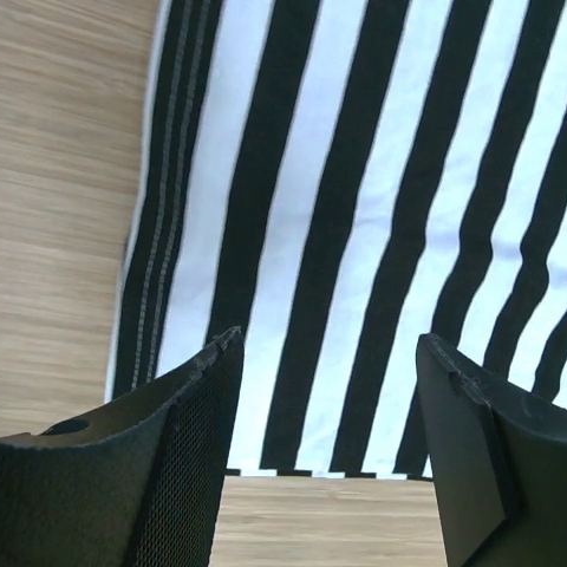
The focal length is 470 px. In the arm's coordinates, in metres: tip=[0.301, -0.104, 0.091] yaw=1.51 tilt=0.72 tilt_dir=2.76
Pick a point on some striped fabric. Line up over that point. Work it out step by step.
Striped fabric: at (375, 174)
Where the gripper would land: (292, 294)
Error right in the image ≈ 0.041 m
Error up in the image ≈ 0.056 m
Image right, in the arm's axes = (cos(yaw), sin(yaw)) = (cos(1.51), sin(1.51)) = (0.061, 0.998)
Image up, in the arm's axes = (-sin(yaw), cos(yaw)) = (-0.998, 0.061)
Move = error right × image right + error up × image up = 0.041 × (0.061, 0.998) + 0.056 × (-0.998, 0.061) = (-0.053, 0.044) m
Goal = tip + move = (0.301, -0.104) + (-0.053, 0.044) = (0.248, -0.060) m
Distance to move = √((-0.053)² + 0.044²) = 0.069 m
Lined up before the move (within 0.02 m)? 0.069 ≥ 0.02, so no
